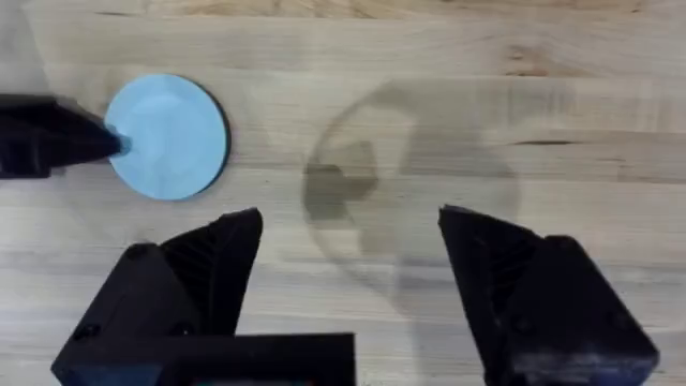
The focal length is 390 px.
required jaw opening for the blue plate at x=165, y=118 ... 100mm
